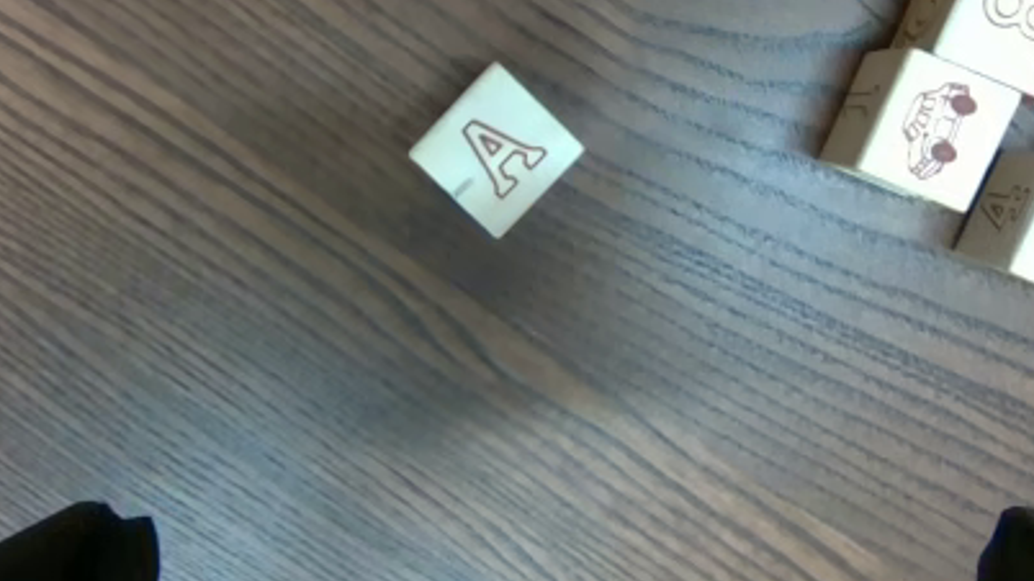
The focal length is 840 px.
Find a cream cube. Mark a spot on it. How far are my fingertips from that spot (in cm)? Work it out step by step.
Where the fingertips would meet: at (527, 558), depth ~ 9.5 cm
Cream cube: at (919, 132), depth ~ 19.3 cm
Forward = object depth - fingertip depth = 19.3 - 9.5 = 9.8 cm
Right of the fingertips ~ 9.0 cm
Down from the fingertips ~ -6.4 cm
Distance = sqrt(forward**2 + right**2 + down**2) = sqrt(9.8**2 + 9.0**2 + (-6.4)**2) = 14.8 cm
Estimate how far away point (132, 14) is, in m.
0.22
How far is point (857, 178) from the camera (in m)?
0.23
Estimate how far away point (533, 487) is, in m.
0.24
